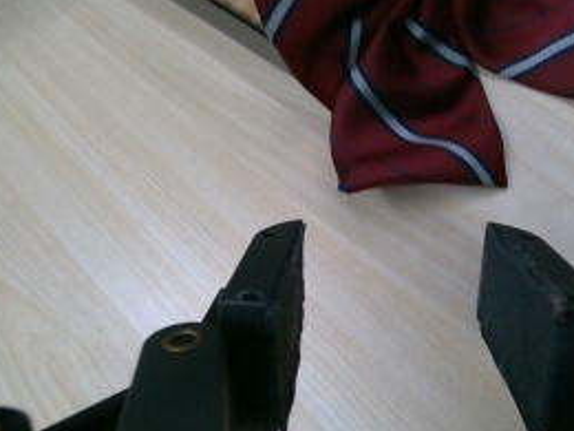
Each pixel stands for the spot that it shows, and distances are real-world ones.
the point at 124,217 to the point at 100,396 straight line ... 7.5 cm
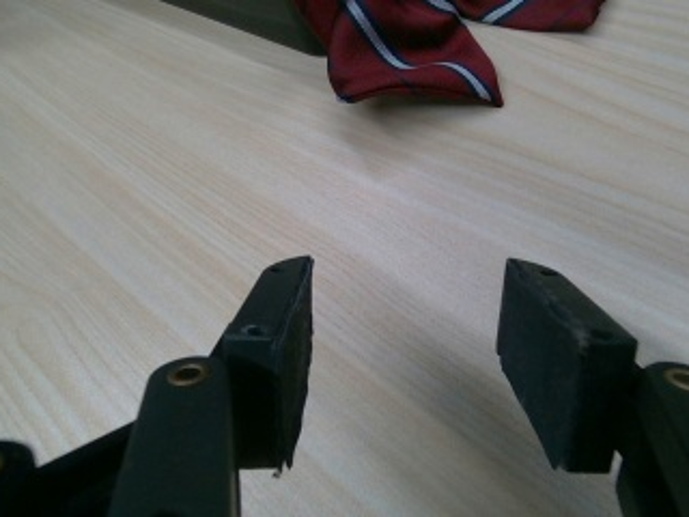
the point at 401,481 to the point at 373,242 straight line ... 7.3 cm
